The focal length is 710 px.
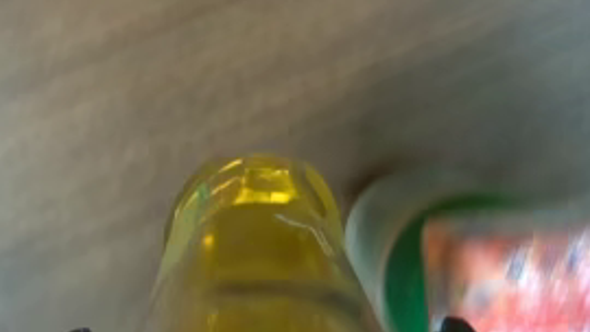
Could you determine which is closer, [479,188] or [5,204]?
[5,204]

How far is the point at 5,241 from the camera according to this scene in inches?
11.13

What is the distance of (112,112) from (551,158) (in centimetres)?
18.9

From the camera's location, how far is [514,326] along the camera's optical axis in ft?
0.658

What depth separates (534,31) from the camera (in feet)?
0.994

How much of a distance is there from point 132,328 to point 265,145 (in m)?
0.093

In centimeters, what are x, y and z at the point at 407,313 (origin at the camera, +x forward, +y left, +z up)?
(22.0, -3.4, -4.5)

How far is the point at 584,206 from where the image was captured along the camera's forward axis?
0.320m

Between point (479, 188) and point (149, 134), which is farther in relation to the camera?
point (479, 188)

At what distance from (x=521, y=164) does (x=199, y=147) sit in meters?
0.140

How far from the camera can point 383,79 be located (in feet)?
0.972

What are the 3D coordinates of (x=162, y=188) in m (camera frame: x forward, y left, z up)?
(0.289, 0.054, -0.009)

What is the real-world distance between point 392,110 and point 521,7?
0.235 ft

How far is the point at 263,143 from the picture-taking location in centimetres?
29.2

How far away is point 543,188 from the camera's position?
1.034 feet

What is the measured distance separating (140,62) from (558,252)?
17.0cm

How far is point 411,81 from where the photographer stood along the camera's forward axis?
0.298m

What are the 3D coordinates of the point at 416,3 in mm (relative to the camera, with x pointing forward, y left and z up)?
(293, -51, 68)

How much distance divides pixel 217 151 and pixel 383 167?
0.231 ft

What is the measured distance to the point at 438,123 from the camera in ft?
0.993
